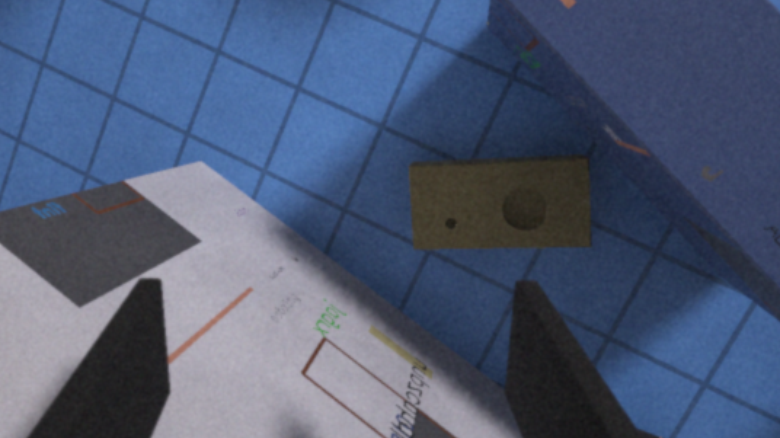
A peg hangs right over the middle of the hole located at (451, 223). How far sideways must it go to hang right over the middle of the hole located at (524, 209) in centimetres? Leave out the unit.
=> 3
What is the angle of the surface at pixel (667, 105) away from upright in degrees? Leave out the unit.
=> 90
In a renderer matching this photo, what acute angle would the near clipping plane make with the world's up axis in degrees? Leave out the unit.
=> 75
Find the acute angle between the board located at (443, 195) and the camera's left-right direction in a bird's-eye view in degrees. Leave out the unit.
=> 3
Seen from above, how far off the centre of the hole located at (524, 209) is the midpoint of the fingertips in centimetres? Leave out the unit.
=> 4
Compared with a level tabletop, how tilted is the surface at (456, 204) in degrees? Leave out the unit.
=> 0
